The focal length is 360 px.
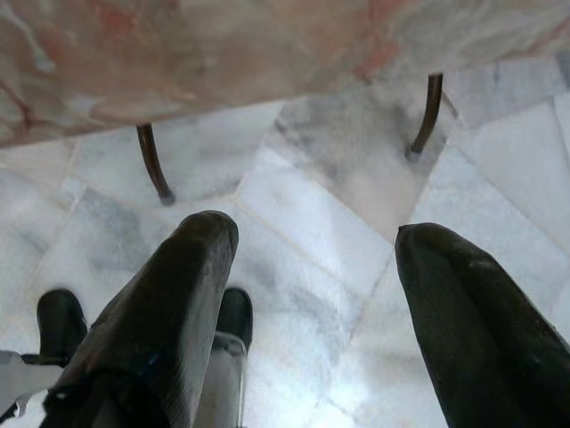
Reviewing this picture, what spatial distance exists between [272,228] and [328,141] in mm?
191

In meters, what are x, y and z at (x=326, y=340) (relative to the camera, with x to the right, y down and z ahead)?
(0.072, 0.232, 0.621)

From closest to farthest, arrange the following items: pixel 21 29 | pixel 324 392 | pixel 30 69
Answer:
1. pixel 21 29
2. pixel 30 69
3. pixel 324 392

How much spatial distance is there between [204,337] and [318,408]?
24.77 inches

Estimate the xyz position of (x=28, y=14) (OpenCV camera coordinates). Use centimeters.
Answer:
(-16.2, -12.1, 22.3)

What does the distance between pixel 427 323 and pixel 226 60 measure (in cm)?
29.7

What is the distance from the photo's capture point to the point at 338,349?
62.1 centimetres

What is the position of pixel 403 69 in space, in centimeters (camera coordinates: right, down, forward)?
(13.6, -15.9, 40.6)

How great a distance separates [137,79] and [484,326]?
332mm

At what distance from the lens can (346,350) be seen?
24.48 inches

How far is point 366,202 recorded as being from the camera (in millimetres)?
648

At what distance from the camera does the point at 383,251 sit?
63.8 cm

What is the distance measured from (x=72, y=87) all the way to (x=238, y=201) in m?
0.361

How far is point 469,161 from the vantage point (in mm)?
665

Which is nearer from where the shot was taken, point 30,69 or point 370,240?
point 30,69

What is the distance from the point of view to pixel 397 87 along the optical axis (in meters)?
0.668

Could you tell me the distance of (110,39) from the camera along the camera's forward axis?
0.850 feet

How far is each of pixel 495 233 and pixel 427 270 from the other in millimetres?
674

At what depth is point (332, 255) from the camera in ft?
2.086

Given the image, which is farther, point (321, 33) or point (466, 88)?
point (466, 88)

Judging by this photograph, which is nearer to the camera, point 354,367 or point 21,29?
point 21,29

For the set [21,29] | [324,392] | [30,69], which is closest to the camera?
[21,29]

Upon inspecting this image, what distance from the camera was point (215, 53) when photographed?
304 millimetres
